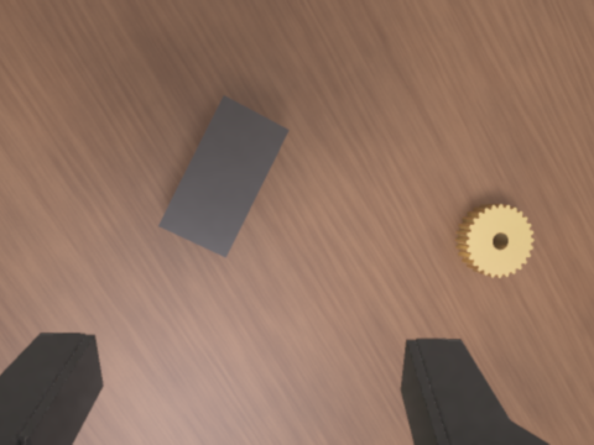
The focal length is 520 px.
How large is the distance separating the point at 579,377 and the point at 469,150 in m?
0.13

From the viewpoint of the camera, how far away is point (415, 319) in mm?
241

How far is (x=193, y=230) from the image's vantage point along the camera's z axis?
7.89 inches

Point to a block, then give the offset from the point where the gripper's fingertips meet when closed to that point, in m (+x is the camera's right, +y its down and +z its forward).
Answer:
[224, 177], offset (-0.018, -0.047, 0.091)

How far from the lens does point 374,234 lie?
23.5 centimetres

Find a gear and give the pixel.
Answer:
(504,245)

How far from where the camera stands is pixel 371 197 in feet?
0.77

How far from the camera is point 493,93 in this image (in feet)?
0.79

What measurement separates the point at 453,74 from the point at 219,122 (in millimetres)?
111

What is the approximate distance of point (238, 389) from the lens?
22.9 cm

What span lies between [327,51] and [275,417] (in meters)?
0.16

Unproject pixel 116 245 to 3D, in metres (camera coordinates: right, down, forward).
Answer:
(-0.074, 0.009, 0.217)

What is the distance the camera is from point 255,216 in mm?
225

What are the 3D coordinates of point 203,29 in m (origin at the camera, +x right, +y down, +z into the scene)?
(-0.039, -0.080, 0.217)

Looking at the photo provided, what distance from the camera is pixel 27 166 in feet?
0.69

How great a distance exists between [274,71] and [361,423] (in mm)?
163
